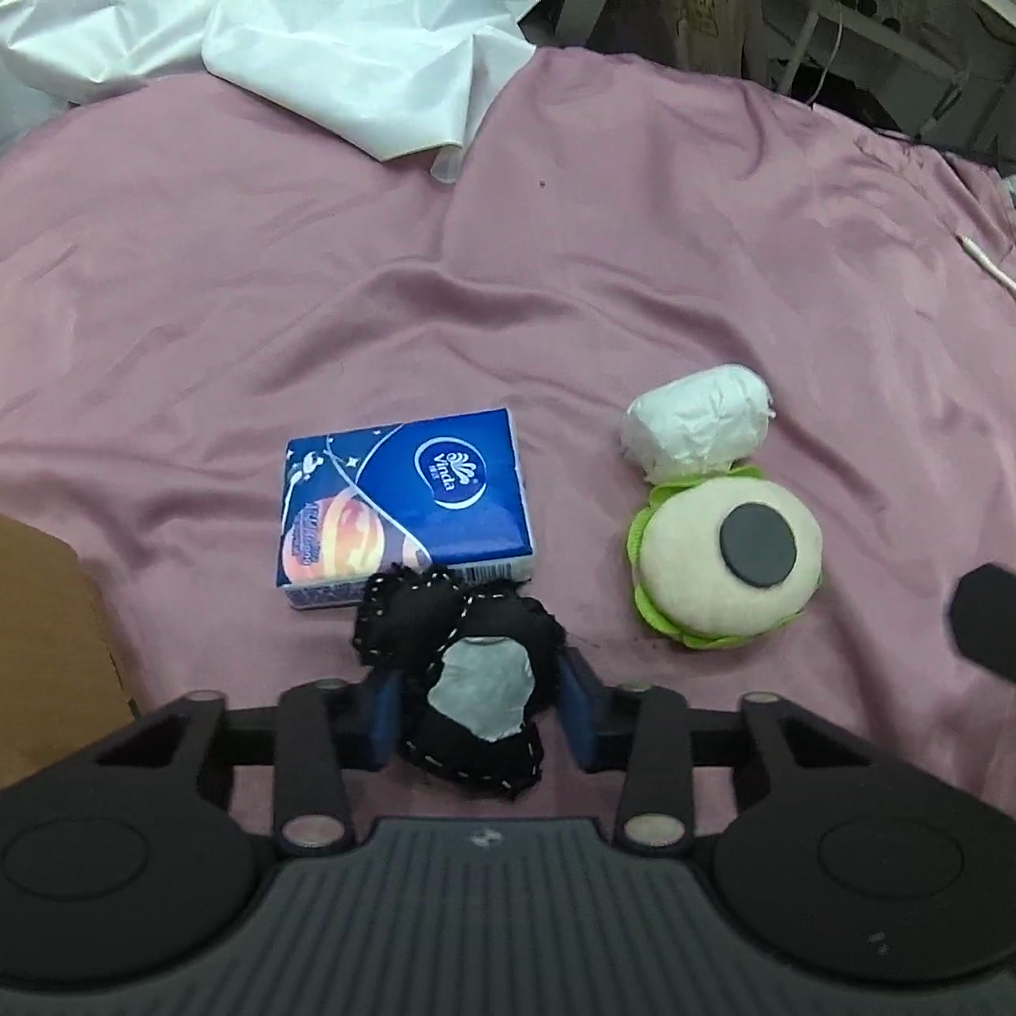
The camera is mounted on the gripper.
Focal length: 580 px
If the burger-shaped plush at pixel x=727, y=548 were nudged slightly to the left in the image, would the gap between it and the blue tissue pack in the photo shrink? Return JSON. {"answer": "yes"}
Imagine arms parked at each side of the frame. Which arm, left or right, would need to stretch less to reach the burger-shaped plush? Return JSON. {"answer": "right"}
